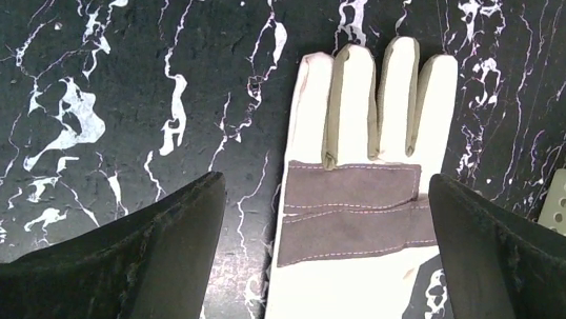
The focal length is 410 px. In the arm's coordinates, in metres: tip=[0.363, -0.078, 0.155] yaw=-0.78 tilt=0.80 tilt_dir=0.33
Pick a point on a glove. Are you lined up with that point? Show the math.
Glove: pixel (354, 242)
Going straight down, the gripper lands at: (241, 124)
Error right in the image: about 0.079 m
Error up in the image: about -0.093 m
Image right, in the arm's axes = (cos(yaw), sin(yaw)) = (cos(-0.78), sin(-0.78)) = (0.711, -0.703)
Image up, in the arm's axes = (-sin(yaw), cos(yaw)) = (0.703, 0.711)
Move = error right * image right + error up * image up = 0.079 * (0.711, -0.703) + (-0.093) * (0.703, 0.711) = (-0.009, -0.122) m
Target = tip + move = (0.363, -0.078) + (-0.009, -0.122) = (0.354, -0.200) m
Length of the move = sqrt((-0.009)^2 + (-0.122)^2) = 0.122 m
Lined up (within 0.02 m)? 0.122 >= 0.02, so no
